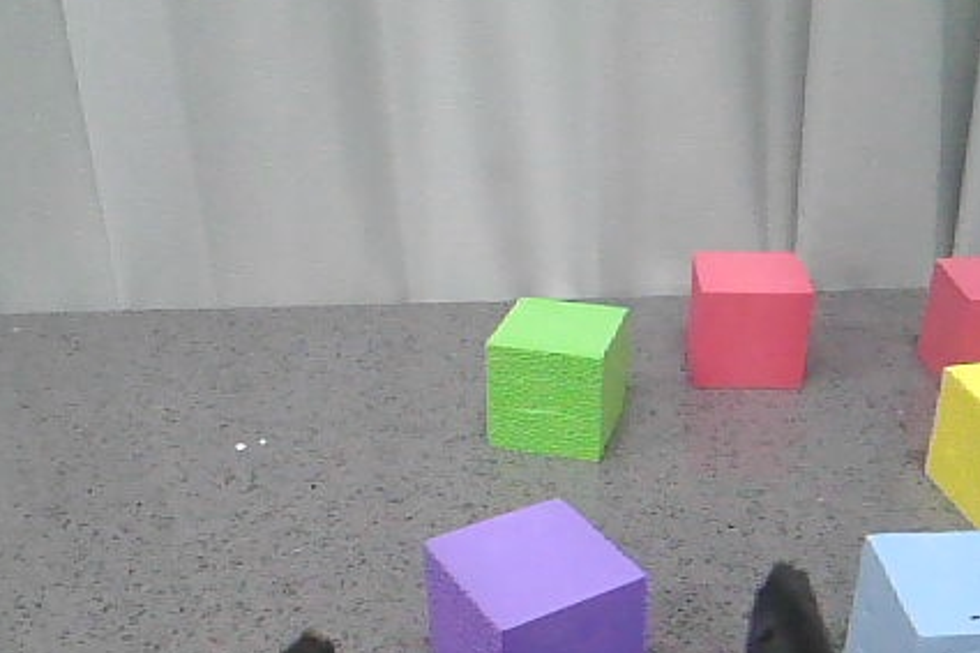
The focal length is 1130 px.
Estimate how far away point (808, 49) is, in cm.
69.2
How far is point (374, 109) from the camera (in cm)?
68.8
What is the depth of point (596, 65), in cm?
68.1
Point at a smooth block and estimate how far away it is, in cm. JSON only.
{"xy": [559, 356], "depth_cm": 55.0}
